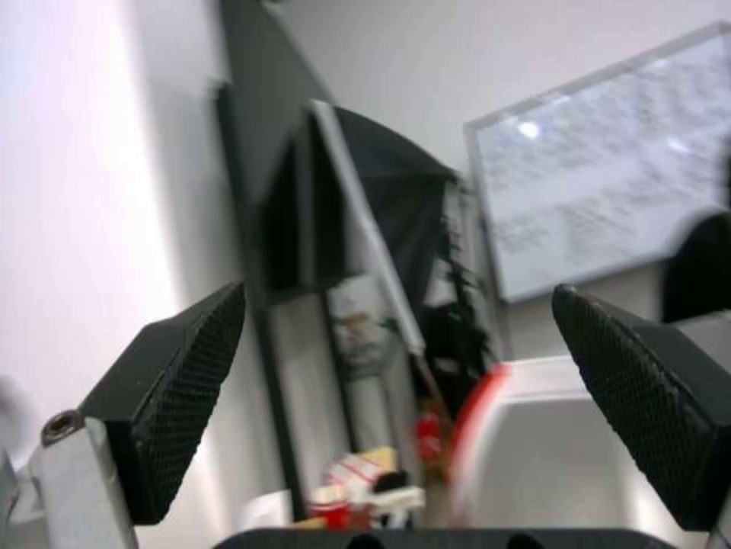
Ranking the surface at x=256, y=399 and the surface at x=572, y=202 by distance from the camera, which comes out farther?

the surface at x=572, y=202

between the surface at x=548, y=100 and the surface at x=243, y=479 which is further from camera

the surface at x=548, y=100

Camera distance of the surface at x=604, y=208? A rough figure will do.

about 2.2m

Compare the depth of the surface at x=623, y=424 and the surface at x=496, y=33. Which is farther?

the surface at x=496, y=33

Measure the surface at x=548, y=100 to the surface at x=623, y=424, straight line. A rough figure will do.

about 2.5m

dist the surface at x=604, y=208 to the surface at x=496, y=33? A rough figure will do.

about 1.0m

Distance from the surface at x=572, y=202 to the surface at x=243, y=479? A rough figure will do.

about 2.2m

